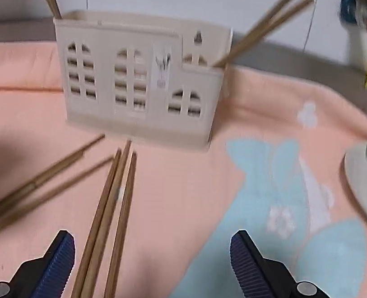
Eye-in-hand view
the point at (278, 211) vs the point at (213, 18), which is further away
point at (213, 18)
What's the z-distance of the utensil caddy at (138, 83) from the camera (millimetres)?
289
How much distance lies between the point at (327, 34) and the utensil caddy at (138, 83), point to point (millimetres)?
287
